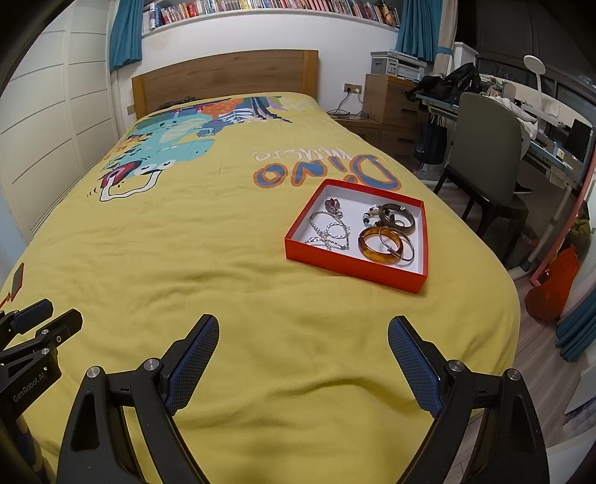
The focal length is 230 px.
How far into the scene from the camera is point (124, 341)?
21.7cm

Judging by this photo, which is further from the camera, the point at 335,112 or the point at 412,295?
the point at 335,112

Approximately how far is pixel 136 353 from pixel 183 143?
877mm

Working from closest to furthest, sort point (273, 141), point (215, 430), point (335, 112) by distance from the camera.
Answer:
1. point (215, 430)
2. point (273, 141)
3. point (335, 112)

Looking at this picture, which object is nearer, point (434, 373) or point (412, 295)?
point (434, 373)

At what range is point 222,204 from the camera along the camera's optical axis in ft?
1.411

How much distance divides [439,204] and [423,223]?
0.189 m

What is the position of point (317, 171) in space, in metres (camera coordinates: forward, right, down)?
(0.530, 0.033, -0.199)

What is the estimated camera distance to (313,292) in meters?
0.288

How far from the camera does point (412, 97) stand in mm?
1271

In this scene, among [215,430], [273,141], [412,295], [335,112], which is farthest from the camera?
[335,112]

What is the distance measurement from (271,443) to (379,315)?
0.189 meters

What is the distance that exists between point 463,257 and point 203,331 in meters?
0.420

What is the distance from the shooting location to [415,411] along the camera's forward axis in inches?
6.80

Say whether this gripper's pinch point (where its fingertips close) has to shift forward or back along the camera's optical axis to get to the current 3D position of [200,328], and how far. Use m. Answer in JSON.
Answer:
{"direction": "back", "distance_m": 0.039}

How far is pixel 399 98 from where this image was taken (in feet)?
4.543

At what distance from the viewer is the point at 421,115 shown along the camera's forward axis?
4.876 feet

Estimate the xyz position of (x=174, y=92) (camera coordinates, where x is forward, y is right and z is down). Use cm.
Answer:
(130.3, -104.8, -131.2)

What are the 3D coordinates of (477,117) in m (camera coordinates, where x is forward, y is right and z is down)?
(0.646, 0.757, -0.596)

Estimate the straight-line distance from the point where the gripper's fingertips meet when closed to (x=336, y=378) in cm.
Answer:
9.9

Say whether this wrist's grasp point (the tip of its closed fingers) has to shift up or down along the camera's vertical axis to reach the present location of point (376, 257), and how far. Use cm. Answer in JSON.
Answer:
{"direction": "up", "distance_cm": 3.2}

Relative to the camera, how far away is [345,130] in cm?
96.2

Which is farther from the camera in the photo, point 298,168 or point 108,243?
point 298,168

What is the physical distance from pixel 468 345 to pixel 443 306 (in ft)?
0.222

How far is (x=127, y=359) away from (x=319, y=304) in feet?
0.845

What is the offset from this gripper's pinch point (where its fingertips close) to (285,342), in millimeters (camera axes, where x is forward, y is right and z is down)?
(98, -20, 56)

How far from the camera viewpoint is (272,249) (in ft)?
1.144
